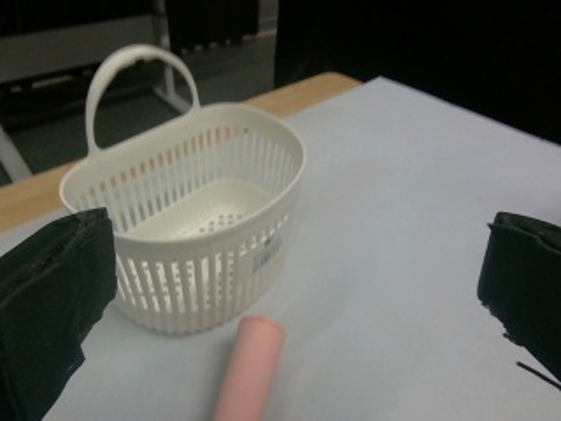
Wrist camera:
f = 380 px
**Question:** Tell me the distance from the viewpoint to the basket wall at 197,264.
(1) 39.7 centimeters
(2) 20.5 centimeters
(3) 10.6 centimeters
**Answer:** (2) 20.5 centimeters

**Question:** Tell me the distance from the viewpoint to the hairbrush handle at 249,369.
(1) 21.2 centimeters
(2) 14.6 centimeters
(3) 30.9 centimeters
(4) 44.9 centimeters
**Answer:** (1) 21.2 centimeters

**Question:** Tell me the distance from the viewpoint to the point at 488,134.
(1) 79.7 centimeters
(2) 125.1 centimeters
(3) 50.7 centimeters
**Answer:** (3) 50.7 centimeters

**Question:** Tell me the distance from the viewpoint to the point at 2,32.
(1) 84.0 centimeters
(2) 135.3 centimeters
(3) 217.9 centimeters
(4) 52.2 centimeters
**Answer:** (2) 135.3 centimeters

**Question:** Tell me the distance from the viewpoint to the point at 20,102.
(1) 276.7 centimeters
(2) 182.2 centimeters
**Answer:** (2) 182.2 centimeters

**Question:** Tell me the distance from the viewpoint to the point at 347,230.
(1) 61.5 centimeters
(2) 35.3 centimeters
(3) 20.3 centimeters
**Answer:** (2) 35.3 centimeters

